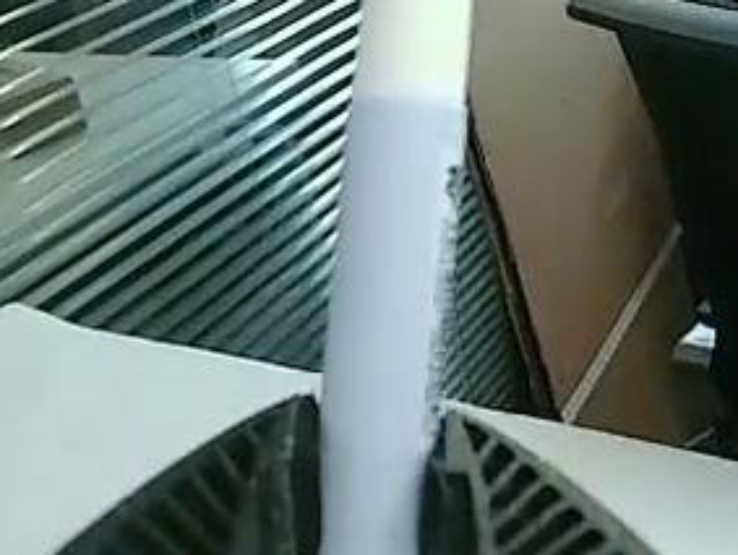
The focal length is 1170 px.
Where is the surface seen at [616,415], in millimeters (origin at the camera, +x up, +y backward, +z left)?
(-186, -1573, -333)

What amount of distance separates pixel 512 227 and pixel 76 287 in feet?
1.787

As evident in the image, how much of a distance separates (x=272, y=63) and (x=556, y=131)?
0.440 meters

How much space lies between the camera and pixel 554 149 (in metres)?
1.423

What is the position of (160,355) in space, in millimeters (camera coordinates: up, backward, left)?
(-49, -743, 130)

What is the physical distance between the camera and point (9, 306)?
0.842 m

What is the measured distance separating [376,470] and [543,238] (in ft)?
4.241

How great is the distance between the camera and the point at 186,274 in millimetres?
1071

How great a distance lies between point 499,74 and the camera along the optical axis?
1301 millimetres

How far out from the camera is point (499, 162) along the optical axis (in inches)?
51.42

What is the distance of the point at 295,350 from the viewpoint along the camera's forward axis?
1210 mm

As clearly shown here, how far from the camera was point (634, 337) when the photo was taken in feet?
5.351

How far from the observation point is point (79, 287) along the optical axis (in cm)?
97.6

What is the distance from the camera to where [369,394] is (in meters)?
0.130

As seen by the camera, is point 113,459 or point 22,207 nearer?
point 113,459

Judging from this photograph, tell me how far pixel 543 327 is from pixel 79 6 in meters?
0.695

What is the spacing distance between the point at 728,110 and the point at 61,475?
410mm

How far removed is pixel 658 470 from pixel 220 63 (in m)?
0.654

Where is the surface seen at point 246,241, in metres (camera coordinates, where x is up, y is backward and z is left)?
(0.035, -1.134, 0.118)

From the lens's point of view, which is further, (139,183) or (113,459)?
(139,183)
